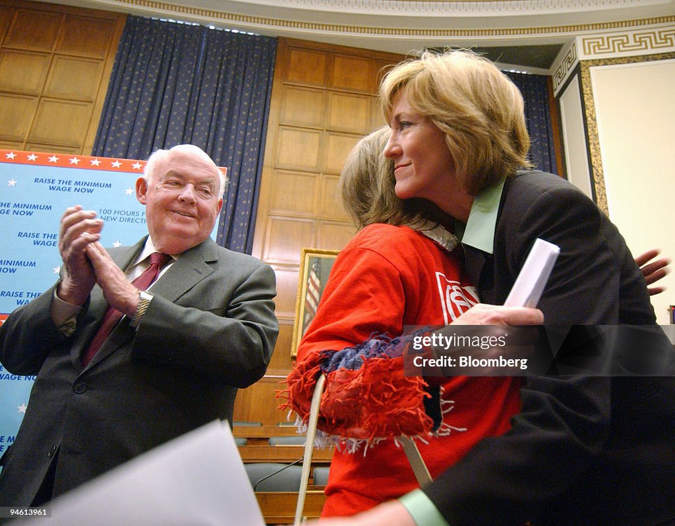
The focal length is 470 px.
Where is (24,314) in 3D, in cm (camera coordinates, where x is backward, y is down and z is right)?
(-128, 14, -85)

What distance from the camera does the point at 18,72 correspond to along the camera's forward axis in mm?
4973

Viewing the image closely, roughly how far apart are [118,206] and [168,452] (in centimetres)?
270

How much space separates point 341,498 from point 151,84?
5202 mm

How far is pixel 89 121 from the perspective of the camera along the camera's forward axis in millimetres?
4863

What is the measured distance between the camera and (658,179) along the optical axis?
14.3ft

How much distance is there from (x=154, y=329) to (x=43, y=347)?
37 cm

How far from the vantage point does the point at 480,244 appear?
0.80 m

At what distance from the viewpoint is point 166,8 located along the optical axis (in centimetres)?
521

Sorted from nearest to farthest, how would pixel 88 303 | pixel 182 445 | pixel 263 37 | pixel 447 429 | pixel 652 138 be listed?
1. pixel 182 445
2. pixel 447 429
3. pixel 88 303
4. pixel 652 138
5. pixel 263 37

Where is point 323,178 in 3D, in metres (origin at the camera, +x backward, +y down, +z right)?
(-5.08, -0.91, -0.15)

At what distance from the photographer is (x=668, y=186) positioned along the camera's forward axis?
431 cm

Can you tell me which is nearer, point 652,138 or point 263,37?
point 652,138

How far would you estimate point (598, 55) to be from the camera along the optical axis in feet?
16.3

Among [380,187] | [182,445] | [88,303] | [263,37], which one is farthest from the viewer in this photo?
[263,37]

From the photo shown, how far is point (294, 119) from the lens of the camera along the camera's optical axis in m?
5.21

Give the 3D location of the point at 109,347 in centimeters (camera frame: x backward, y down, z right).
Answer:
(-118, 21, -57)

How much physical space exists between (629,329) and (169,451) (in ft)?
1.97

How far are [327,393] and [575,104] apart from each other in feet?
17.8

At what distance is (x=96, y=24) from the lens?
523 cm

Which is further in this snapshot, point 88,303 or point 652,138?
point 652,138

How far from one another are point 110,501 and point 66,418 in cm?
80

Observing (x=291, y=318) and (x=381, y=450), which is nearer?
(x=381, y=450)
